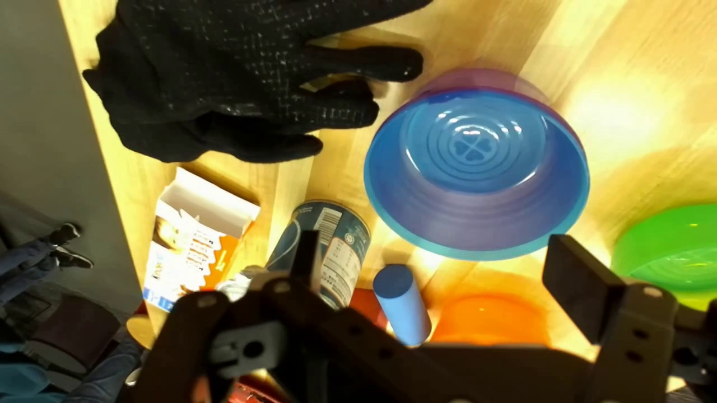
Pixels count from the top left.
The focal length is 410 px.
Is the translucent blue bowl at (476, 178)'s width bigger than 2.1 inches?
a) Yes
b) No
a) Yes
